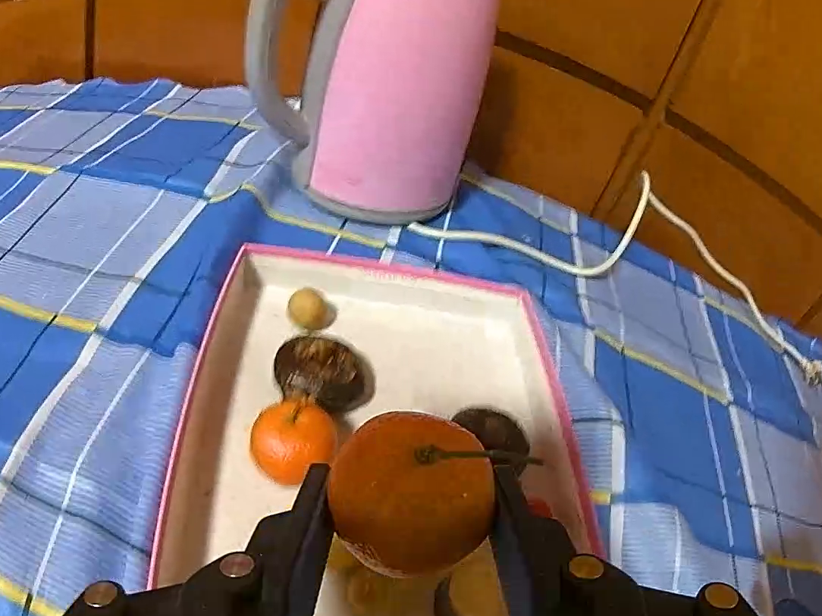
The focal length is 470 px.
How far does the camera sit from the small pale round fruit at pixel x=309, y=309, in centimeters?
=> 26
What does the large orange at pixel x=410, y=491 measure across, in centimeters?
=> 4
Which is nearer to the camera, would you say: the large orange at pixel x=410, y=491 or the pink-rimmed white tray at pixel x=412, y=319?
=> large orange
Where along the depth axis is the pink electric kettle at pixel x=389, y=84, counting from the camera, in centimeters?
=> 28
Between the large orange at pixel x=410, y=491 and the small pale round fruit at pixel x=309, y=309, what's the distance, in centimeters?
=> 18
